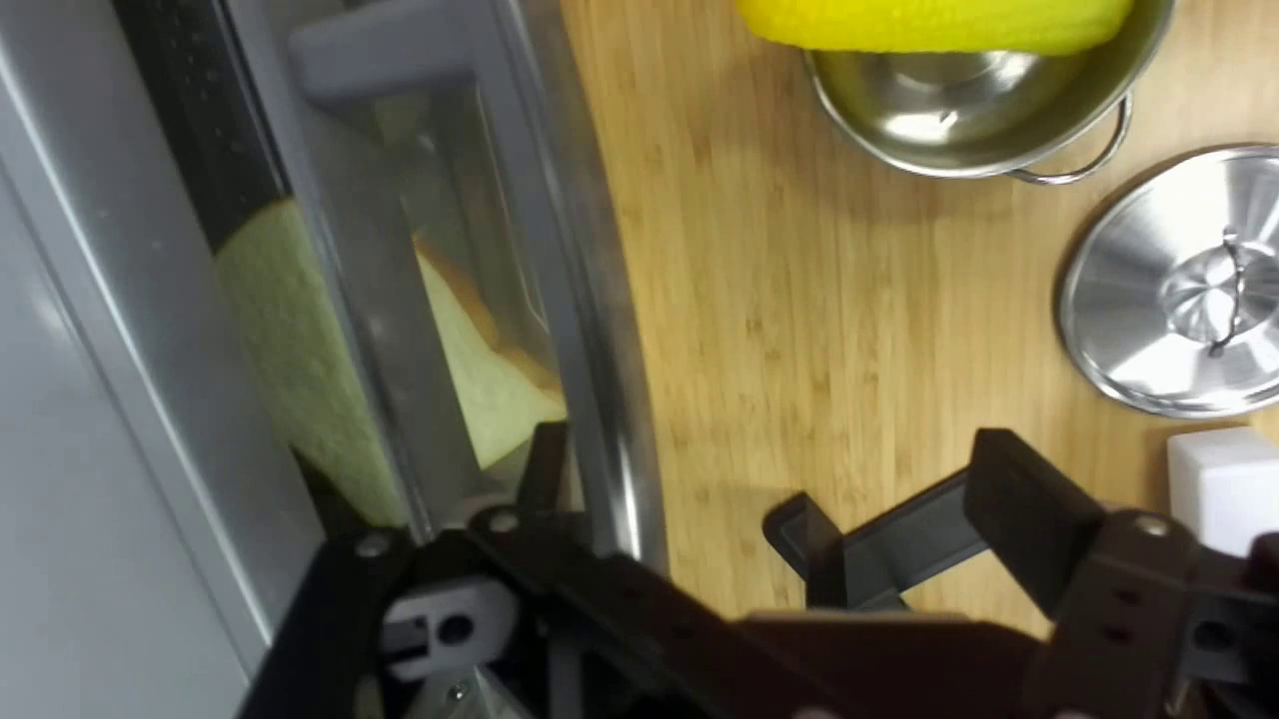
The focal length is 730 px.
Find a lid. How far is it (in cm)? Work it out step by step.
Position in the image: (1160, 290)
Opposite edges: (1166, 167), (1166, 415)
Apparent size = 415 - 167 = 248 px
Real size ~ 11.2 cm
Distance = focal length * real size / apparent size = 730 * 11.2 / 248 = 33.0 cm
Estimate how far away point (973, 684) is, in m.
0.085
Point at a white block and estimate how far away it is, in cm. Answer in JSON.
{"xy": [1224, 480], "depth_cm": 31.2}
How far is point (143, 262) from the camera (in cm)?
15.1
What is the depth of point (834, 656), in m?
0.088
